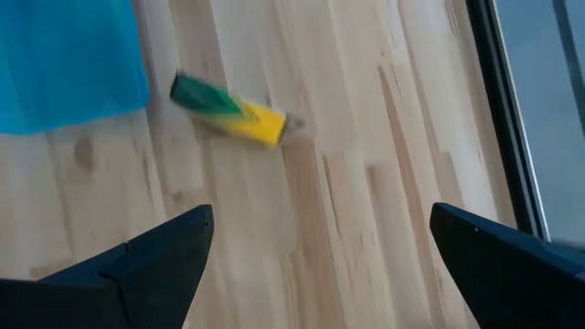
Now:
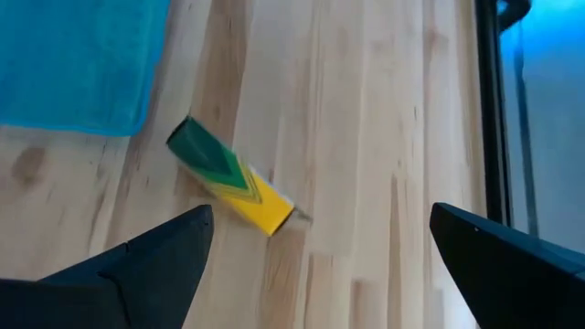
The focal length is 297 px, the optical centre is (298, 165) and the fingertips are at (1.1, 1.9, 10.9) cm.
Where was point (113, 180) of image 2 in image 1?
[147, 145]
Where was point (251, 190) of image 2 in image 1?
[246, 114]
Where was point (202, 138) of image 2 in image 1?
[194, 85]
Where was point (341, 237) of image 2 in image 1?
[345, 133]
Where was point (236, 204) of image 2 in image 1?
[242, 129]
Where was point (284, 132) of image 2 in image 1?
[266, 57]
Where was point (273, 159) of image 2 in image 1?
[265, 83]
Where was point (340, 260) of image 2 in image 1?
[350, 153]
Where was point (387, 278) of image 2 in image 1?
[395, 155]
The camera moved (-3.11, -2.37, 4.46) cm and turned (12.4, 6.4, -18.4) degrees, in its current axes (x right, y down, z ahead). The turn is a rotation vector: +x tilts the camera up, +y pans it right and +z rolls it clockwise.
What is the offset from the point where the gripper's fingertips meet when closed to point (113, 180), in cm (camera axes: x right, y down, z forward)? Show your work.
Same point in image 1: (147, 145)
Lens distortion: small
With the camera's turn undone = (147, 145) rotated by (-12.4, -6.4, 18.4) degrees = (109, 154)
Shift in y = 154 - 180 = -26 px
Pixels from centre = 154 - 165 = -11 px
Depth = (focal length * move down - pixels from centre * move ahead) / shift = (297 * (-2.37) - (-11) * 4.46) / (-26) = (-703.89 - (-49.06)) / (-26) = -654.83 / (-26) = 25.2 cm
Right of the camera = (x - centre x) * depth / focal length = (113 - 298) * 25.2 / 297 = -15.7 cm
Down from the camera = (y - centre y) * depth / focal length = (180 - 165) * 25.2 / 297 = 1.3 cm
From the fingertips = (right, down, depth) - fingertips = (-15.7, 1.3, 25.2) - (1.1, 1.9, 10.9) = (-16.8, -0.6, 14.3) cm
Would the fingertips close on that exact spot? no
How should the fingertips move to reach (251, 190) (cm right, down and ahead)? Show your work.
Same point in image 1: (246, 114)
Lens distortion: small
With the camera's turn undone = (246, 114) rotated by (-12.4, -6.4, 18.4) degrees = (222, 158)
Shift in y = 158 - 190 = -32 px
Pixels from centre = 158 - 165 = -7 px
Depth = (focal length * move down - pixels from centre * move ahead) / shift = (297 * (-2.37) - (-7) * 4.46) / (-32) = (-703.89 - (-31.22)) / (-32) = -672.67 / (-32) = 21.0 cm
Right of the camera = (x - centre x) * depth / focal length = (251 - 298) * 21.0 / 297 = -3.3 cm
Down from the camera = (y - centre y) * depth / focal length = (190 - 165) * 21.0 / 297 = 1.8 cm
From the fingertips = (right, down, depth) - fingertips = (-3.3, 1.8, 21.0) - (1.1, 1.9, 10.9) = (-4.4, -0.1, 10.1) cm
Would the fingertips close on that exact spot? no
